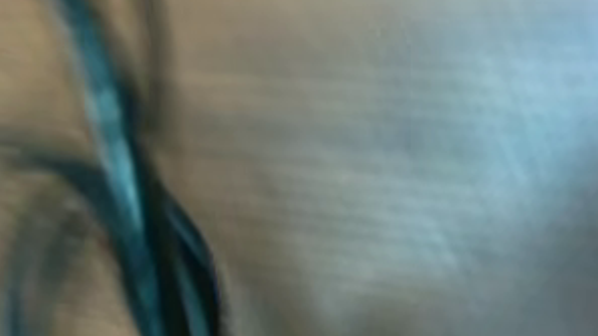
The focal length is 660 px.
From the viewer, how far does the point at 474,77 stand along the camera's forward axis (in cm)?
14.6

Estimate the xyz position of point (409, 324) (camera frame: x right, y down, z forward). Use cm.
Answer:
(2.4, 3.4, 14.9)

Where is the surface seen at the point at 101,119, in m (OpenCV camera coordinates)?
(-0.057, -0.014, 0.183)

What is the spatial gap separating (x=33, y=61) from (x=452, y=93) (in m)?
0.126

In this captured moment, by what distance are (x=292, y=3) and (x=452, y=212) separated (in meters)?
0.063

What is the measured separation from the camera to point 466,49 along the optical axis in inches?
5.80

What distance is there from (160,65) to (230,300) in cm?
6.6

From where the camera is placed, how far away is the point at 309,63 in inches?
6.31

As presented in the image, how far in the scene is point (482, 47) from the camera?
146 mm

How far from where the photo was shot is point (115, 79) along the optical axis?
0.182 metres

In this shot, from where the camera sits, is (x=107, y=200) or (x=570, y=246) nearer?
(x=570, y=246)

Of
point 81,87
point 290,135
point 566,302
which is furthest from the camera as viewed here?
point 81,87

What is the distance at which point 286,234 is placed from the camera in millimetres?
161

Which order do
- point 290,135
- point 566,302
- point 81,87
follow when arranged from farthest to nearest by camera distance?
point 81,87, point 290,135, point 566,302

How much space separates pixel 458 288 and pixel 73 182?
11.0 cm

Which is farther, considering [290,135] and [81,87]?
[81,87]

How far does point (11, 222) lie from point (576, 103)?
0.158 meters

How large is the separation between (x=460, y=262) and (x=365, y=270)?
0.068ft

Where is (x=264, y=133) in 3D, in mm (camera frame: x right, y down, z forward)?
(-9, -9, 164)

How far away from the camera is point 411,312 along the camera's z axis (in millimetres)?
149

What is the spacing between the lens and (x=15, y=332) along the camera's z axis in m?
0.192

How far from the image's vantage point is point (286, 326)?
0.159 metres
